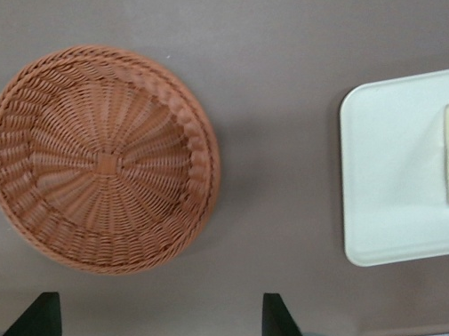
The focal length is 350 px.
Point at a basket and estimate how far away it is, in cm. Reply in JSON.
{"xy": [103, 152], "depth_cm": 46.2}
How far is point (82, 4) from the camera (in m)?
0.419
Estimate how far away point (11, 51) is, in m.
0.437
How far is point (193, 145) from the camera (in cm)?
44.3
